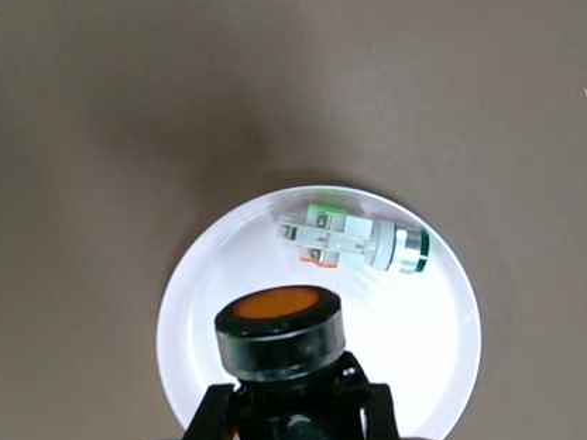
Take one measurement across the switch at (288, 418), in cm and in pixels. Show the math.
True span ≈ 3.3 cm
Edge pixels: (238, 426), (360, 408)
Span in the image = sqrt((360 - 238)^2 + (426 - 408)^2) = 123 px
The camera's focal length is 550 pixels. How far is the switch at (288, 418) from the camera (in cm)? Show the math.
Depth = focal length * true span / span in the image = 550 * 3.3 / 123 = 14.8 cm
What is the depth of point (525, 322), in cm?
33.0
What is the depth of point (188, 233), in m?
0.316
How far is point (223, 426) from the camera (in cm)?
14.0
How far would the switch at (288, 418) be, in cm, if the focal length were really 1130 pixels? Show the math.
Depth = focal length * true span / span in the image = 1130 * 3.3 / 123 = 30.3 cm
